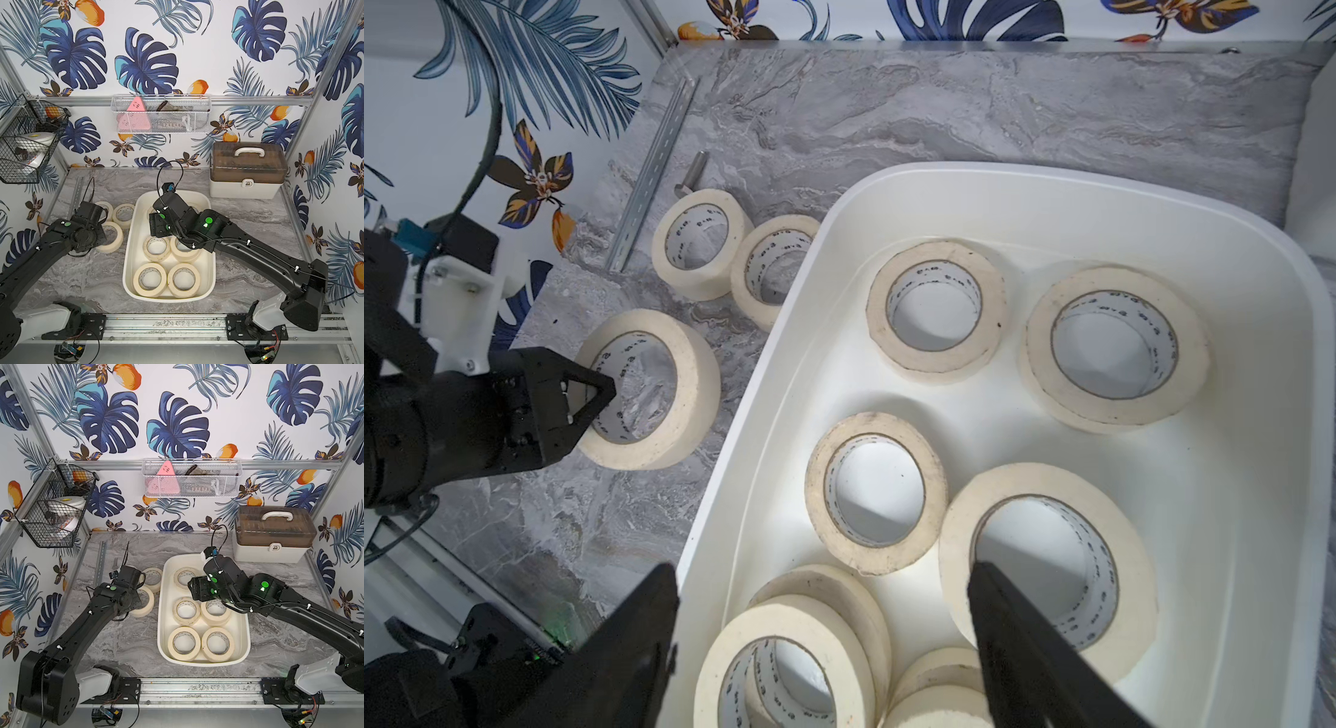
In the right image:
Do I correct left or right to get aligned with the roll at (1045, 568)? Going by the photo, right.
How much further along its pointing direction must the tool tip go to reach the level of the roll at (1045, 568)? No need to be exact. About 15 cm along the axis.
